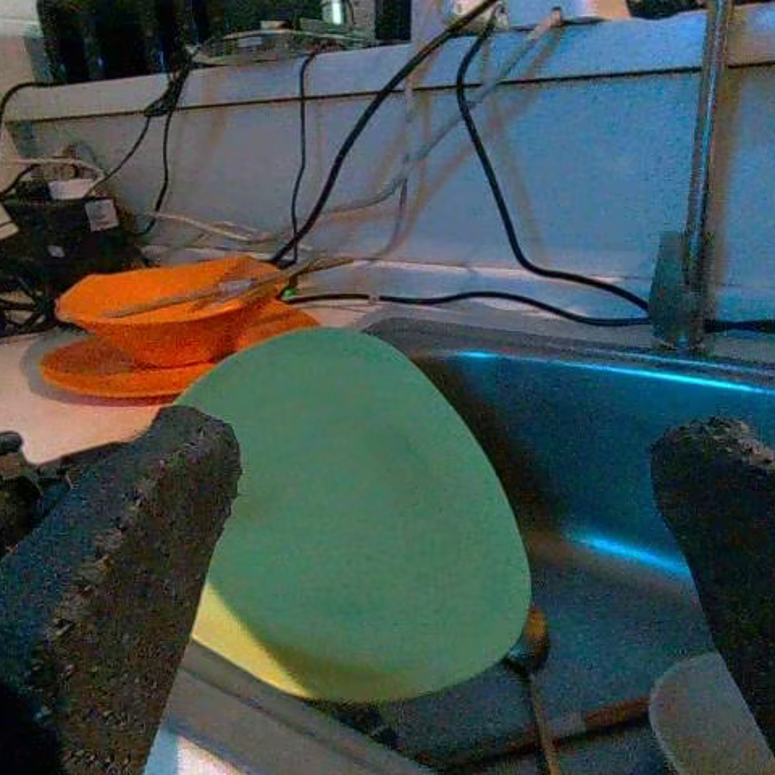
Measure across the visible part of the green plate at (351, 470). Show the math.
Real size ≈ 21.8 cm
Edges: (342, 331), (368, 701)
Size in the image = sqrt((368 - 342)^2 + (701 - 331)^2) = 371 px
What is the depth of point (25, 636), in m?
0.055
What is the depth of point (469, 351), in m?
0.521
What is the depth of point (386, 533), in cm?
36.4
